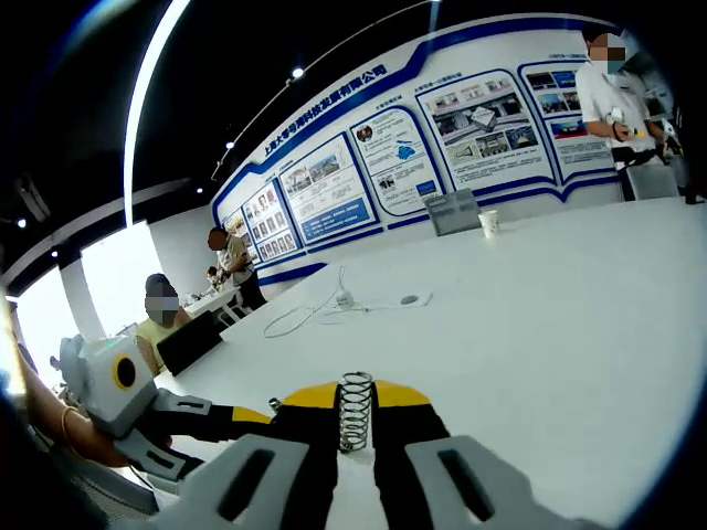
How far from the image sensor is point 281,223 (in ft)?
10.415

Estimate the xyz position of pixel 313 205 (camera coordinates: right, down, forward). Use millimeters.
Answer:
(-549, -833, 2752)

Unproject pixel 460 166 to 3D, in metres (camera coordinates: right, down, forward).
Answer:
(0.900, -0.942, 1.745)

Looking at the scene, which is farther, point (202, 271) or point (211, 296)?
point (202, 271)

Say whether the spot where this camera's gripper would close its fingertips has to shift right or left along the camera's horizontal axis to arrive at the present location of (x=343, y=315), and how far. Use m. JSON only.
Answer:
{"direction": "left", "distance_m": 0.039}

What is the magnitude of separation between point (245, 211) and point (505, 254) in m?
3.892

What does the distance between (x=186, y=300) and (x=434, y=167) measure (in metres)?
3.766

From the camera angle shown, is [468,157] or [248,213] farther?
[248,213]

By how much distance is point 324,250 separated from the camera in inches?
117.11

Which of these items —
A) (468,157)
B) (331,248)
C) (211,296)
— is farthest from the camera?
(331,248)

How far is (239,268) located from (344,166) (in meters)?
1.614

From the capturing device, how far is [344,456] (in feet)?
0.592

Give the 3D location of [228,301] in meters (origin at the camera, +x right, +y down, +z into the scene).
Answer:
(-1.288, 0.286, 2.046)

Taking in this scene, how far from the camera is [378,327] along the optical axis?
432 millimetres

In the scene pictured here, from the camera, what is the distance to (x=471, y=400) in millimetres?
195

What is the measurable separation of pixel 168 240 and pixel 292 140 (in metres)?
3.214

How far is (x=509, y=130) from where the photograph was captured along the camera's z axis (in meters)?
1.361

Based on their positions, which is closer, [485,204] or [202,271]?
[485,204]

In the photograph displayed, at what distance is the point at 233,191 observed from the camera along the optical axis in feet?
11.495

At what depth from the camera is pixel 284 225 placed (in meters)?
3.160

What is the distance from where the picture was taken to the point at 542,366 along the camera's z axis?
0.594 ft

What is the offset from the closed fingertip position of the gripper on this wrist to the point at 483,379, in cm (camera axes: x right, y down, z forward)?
(13.7, 5.7, 8.8)

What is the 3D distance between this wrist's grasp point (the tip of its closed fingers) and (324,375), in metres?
0.240

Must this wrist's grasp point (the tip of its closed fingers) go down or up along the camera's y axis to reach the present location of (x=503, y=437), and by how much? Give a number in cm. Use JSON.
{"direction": "down", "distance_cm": 8.2}

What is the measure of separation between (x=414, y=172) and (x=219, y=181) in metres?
3.691

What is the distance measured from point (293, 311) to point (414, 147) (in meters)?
1.879

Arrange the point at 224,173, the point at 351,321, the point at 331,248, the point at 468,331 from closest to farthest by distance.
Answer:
1. the point at 468,331
2. the point at 351,321
3. the point at 331,248
4. the point at 224,173
